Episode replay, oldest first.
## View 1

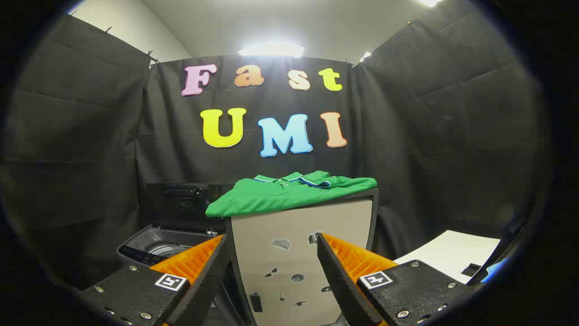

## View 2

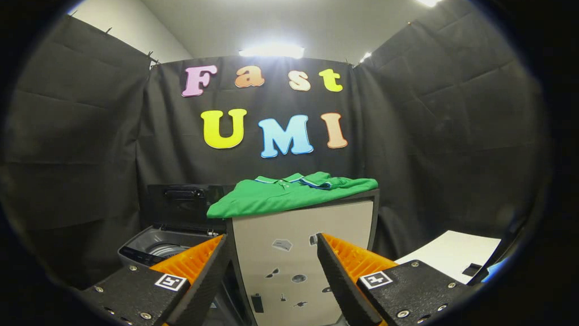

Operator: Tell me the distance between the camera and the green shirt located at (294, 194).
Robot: ~439 mm.
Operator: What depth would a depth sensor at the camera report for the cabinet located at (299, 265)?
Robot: ~417 mm.
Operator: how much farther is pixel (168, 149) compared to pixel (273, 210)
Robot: ~629 mm.
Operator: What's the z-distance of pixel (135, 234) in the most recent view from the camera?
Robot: ~755 mm.
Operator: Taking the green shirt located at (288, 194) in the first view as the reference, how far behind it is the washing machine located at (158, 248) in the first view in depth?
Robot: ~110 mm.
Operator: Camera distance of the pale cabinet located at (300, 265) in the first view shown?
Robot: ~417 mm.
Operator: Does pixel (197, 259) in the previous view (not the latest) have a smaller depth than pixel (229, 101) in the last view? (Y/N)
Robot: Y.
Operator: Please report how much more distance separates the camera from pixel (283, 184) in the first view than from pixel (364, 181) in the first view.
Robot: ~116 mm.
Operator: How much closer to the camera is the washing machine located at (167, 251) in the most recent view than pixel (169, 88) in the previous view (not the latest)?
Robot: 515 mm.
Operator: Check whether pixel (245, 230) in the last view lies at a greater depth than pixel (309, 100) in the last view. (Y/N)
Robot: N.
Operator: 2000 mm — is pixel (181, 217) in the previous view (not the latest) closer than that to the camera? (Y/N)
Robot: Y.
